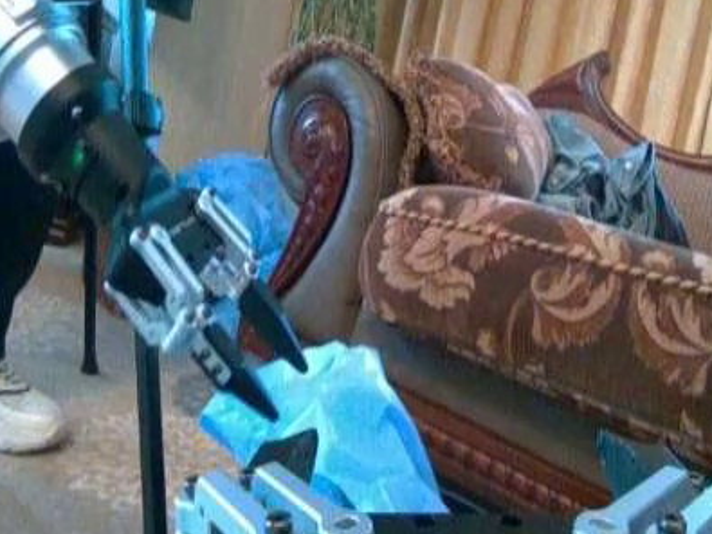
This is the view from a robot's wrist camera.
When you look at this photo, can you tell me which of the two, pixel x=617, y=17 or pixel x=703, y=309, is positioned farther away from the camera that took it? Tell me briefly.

Pixel x=617, y=17, I'd say.

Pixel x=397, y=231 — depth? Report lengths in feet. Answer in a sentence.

It's roughly 3.4 ft from the lens.

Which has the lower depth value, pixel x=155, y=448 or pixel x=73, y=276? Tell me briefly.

pixel x=155, y=448

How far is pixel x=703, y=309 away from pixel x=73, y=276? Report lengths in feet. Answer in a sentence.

It's about 5.7 ft.

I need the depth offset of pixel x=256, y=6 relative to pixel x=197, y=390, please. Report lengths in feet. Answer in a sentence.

It's 5.1 ft deeper.

